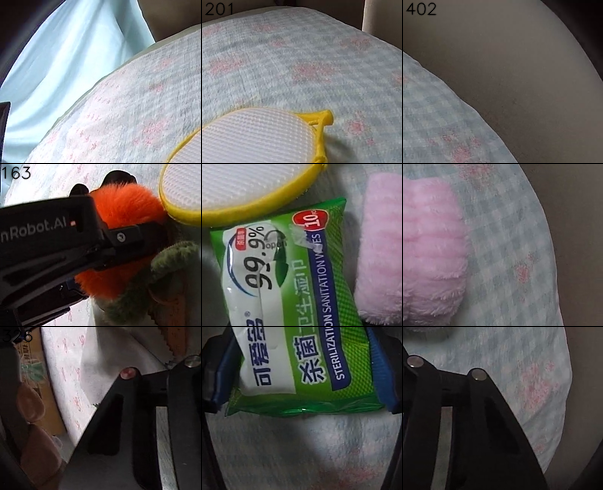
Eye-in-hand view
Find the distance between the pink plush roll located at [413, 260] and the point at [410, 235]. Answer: 1.1 centimeters
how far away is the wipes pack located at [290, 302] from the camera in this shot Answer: 8.5 centimeters
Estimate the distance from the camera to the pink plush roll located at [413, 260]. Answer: 8.3 centimeters
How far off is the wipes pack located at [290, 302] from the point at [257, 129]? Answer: 11.1 centimeters
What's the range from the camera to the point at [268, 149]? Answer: 12.3 centimeters
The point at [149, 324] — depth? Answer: 11.1 centimeters
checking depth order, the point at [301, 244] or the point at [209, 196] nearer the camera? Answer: the point at [301, 244]
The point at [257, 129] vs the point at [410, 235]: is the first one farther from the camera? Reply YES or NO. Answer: YES
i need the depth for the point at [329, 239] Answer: 9.4 centimeters
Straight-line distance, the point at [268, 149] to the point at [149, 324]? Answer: 12.5 centimeters
